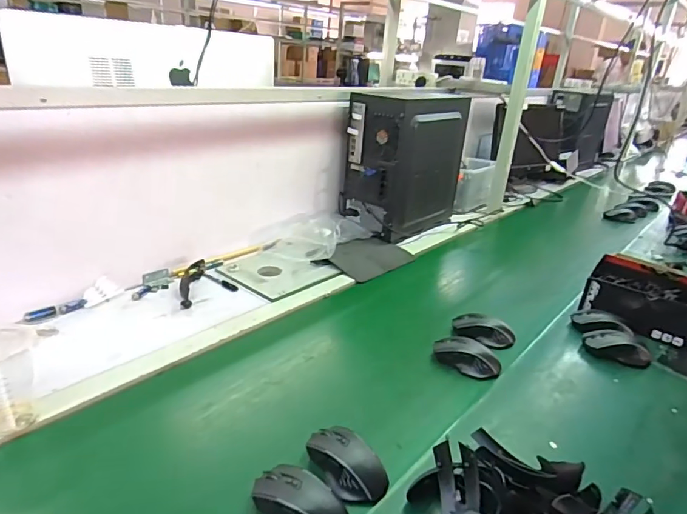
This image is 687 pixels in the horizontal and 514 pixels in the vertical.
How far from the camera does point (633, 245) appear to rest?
4.831 feet

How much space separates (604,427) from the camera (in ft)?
2.322

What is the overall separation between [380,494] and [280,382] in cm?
24.9

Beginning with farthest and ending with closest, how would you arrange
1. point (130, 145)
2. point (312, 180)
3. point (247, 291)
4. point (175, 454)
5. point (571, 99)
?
point (571, 99) > point (312, 180) > point (247, 291) > point (130, 145) > point (175, 454)

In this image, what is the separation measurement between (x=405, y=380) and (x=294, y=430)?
0.221 m

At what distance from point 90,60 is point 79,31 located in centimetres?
6.0

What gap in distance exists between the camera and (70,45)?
36.53 inches

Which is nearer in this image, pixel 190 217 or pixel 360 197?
pixel 190 217

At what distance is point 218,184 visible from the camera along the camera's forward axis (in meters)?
1.070

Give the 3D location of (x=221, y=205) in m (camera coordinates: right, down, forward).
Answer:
(-0.285, -0.122, 1.098)

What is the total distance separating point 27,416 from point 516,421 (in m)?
0.699

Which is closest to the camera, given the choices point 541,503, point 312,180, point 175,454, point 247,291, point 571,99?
point 541,503

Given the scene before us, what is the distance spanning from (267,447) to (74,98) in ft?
2.148

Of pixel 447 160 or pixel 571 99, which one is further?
pixel 571 99

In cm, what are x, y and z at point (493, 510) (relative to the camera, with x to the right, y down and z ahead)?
(16.2, 27.4, 50.7)

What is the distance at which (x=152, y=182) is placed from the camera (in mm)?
954

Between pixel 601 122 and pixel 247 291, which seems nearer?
pixel 247 291

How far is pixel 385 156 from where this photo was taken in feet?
4.064

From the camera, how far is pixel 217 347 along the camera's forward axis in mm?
824

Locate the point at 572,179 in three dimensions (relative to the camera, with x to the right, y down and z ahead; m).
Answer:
(1.057, -0.357, 2.161)

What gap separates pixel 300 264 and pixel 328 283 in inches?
4.25

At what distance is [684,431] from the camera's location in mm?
696

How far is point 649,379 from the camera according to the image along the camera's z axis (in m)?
0.829
